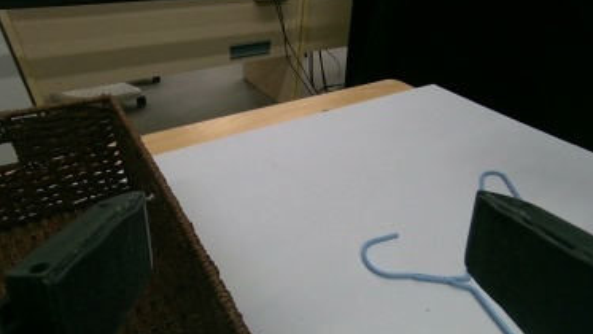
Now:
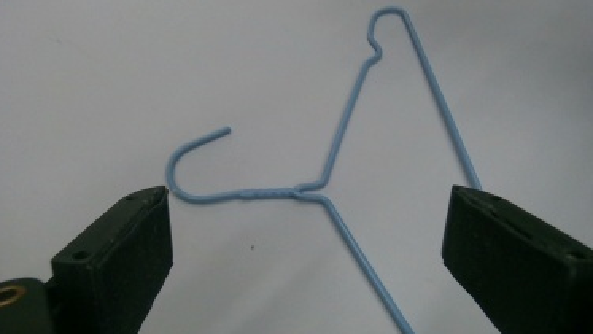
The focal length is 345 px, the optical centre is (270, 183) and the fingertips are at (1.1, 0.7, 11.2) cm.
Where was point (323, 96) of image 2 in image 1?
[458, 221]
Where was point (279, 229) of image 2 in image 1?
[443, 303]
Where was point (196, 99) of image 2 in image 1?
[372, 212]
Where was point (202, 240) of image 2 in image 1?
[393, 301]
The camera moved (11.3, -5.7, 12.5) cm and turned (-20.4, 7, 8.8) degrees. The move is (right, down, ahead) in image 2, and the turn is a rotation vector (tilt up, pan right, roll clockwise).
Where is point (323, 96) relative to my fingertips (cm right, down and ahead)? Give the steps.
Match in image 1: (458, 221)
Lens distortion: small
With the camera's turn undone = (458, 221) rotated by (20.4, -7, -8.8) degrees = (406, 72)
Parallax in x = 406 - 323 = 83 px
Pixels from centre = 406 - 270 = 136 px
Depth = (focal length · move right - pixels from centre · move ahead) / parallax = (345 · 11.3 - 136 · 12.5) / 83 = (3898.5 - 1700) / 83 = 2198.5 / 83 = 26.5 cm
Right of the camera = (x - centre x) · depth / focal length = (323 - 270) · 26.5 / 345 = 4.1 cm
Down from the camera = (y - centre y) · depth / focal length = (96 - 183) · 26.5 / 345 = -6.7 cm
From the fingertips = (right, down, depth) - fingertips = (4.1, -6.7, 26.5) - (1.1, 0.7, 11.2) = (3.0, -7.4, 15.3) cm
Would closing now pinch that exact spot? no
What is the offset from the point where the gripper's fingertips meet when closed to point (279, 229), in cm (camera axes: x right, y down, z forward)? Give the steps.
Match in image 1: (443, 303)
Lens distortion: small
With the camera's turn undone = (443, 303) rotated by (20.4, -7, -8.8) degrees = (393, 151)
Parallax in x = 393 - 279 = 114 px
Pixels from centre = 393 - 270 = 123 px
Depth = (focal length · move right - pixels from centre · move ahead) / parallax = (345 · 11.3 - 123 · 12.5) / 114 = (3898.5 - 1537.5) / 114 = 2361 / 114 = 20.7 cm
Right of the camera = (x - centre x) · depth / focal length = (279 - 270) · 20.7 / 345 = 0.5 cm
Down from the camera = (y - centre y) · depth / focal length = (229 - 183) · 20.7 / 345 = 2.8 cm
From the fingertips = (right, down, depth) - fingertips = (0.5, 2.8, 20.7) - (1.1, 0.7, 11.2) = (-0.6, 2.1, 9.5) cm
Would closing now pinch that exact spot? no
